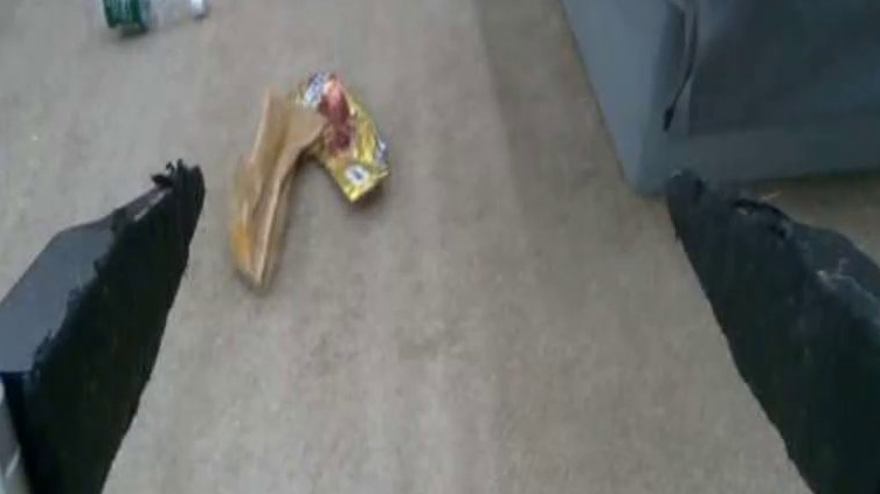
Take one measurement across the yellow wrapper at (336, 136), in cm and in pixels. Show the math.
Physical span: about 7.5 cm
Opposite edges: (314, 154), (367, 114)
Span in pixels = sqrt((367 - 314)^2 + (154 - 114)^2) = 66 px
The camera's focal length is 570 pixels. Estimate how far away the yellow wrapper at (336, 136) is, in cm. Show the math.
Distance = focal length * physical span / span in pixels = 570 * 7.5 / 66 = 64.8 cm
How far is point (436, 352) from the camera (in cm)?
50.9
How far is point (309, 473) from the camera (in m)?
0.461
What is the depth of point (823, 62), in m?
0.414
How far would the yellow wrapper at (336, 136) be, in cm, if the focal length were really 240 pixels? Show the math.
Distance = focal length * physical span / span in pixels = 240 * 7.5 / 66 = 27.3 cm
